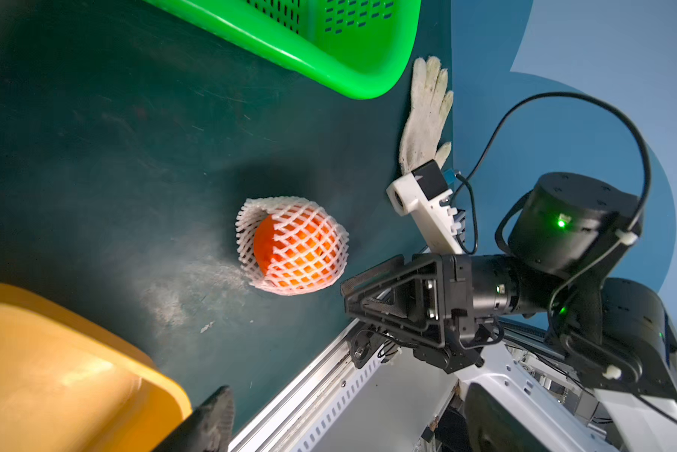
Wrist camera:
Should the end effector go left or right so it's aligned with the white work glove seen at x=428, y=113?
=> Right
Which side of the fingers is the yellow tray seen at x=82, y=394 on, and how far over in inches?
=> 7.4 in left
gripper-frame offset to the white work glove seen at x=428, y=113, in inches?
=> 4.8 in right; 3.0 in up; 14.7 in forward
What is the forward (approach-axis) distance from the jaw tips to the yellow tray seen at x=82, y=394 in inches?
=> Roughly 2.0 in
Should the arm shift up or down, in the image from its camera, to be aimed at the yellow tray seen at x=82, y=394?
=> Down
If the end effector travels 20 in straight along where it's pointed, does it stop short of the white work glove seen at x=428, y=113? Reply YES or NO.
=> NO
